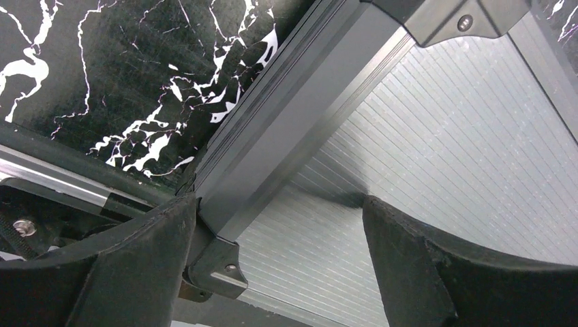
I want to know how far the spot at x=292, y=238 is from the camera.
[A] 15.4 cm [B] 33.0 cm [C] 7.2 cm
A
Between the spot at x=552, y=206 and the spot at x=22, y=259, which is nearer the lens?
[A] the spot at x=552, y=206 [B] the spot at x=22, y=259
A
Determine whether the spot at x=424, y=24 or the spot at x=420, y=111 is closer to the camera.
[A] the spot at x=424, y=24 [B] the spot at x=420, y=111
A
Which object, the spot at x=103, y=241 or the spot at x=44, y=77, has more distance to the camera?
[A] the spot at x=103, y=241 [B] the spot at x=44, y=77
B
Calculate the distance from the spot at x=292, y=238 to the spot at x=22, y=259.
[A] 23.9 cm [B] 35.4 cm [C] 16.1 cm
A
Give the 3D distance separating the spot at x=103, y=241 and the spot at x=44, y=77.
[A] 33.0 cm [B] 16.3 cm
B
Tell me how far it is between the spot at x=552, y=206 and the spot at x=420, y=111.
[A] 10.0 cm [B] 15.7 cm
B
